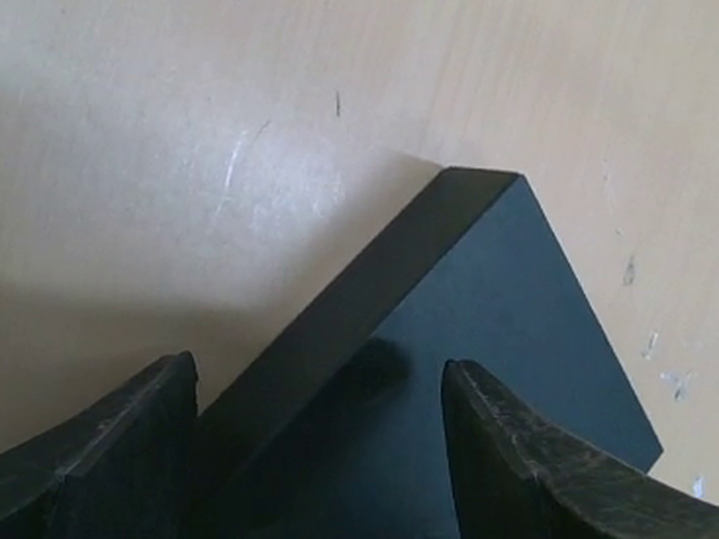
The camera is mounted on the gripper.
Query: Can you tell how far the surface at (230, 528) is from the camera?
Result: Estimated at 13.7 centimetres.
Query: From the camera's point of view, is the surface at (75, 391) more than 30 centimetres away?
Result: no
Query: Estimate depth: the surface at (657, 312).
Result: 23.6 centimetres.
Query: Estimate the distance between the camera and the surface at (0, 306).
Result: Its depth is about 13.1 centimetres.
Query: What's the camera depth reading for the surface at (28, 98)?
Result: 12.8 centimetres from the camera.
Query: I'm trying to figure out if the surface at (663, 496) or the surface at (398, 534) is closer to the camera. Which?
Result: The surface at (663, 496) is in front.
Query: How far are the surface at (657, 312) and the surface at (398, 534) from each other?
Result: approx 12.0 centimetres
